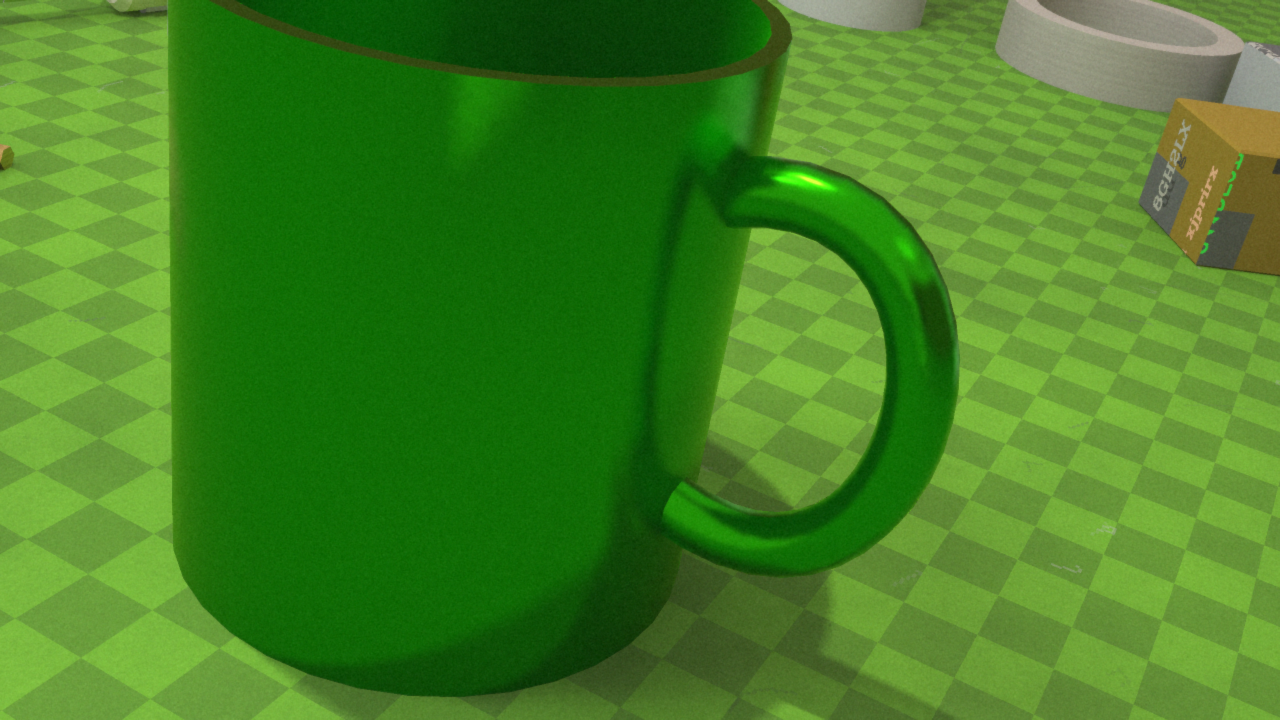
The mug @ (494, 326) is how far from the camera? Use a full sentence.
The mug @ (494, 326) is at a depth of 175 mm.
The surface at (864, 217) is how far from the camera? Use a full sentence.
The surface at (864, 217) is at a depth of 179 mm.
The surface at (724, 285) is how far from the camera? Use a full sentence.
The surface at (724, 285) is at a depth of 198 mm.
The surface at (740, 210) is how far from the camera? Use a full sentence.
The surface at (740, 210) is at a depth of 186 mm.
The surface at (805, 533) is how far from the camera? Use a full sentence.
The surface at (805, 533) is at a depth of 202 mm.
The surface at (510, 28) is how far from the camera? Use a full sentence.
The surface at (510, 28) is at a depth of 240 mm.
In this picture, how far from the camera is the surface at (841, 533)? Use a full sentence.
The depth of the surface at (841, 533) is 198 mm.
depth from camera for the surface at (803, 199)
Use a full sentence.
The surface at (803, 199) sits 181 mm from the camera.
